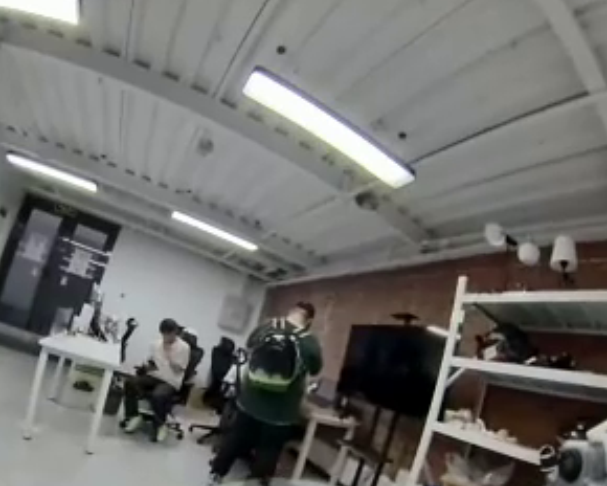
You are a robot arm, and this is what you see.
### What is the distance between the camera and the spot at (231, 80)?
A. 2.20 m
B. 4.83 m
A

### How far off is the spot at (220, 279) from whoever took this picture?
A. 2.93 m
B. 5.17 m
B

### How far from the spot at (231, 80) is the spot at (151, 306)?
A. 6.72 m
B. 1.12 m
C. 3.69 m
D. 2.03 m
C

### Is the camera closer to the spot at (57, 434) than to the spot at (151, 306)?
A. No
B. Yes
B

